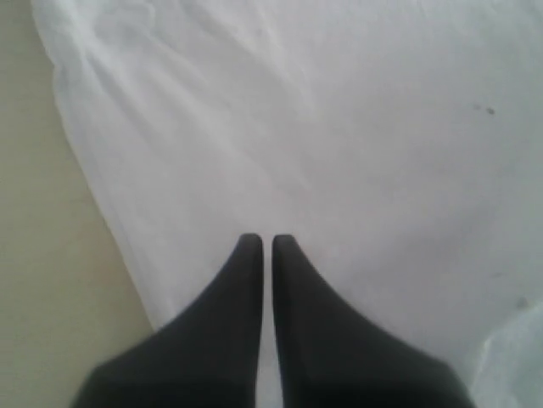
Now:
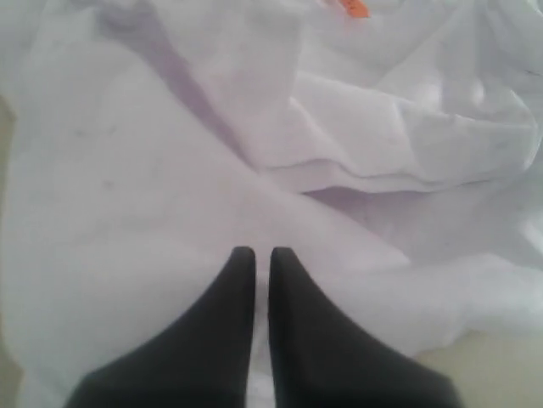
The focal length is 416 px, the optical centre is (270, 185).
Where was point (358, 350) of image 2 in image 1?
on the gripper
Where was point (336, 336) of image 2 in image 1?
on the gripper
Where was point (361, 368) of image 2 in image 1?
on the gripper
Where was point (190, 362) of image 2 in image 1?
on the gripper
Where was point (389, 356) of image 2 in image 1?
on the gripper
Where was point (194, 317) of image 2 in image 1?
on the gripper
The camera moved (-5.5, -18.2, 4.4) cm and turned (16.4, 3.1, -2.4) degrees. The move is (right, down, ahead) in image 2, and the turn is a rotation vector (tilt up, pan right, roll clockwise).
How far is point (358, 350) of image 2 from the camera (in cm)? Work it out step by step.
In image 1: it moves with the camera, so can't triangulate
Depth ≈ 6.6 cm
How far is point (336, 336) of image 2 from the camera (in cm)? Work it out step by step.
In image 1: it moves with the camera, so can't triangulate
Depth ≈ 7.1 cm
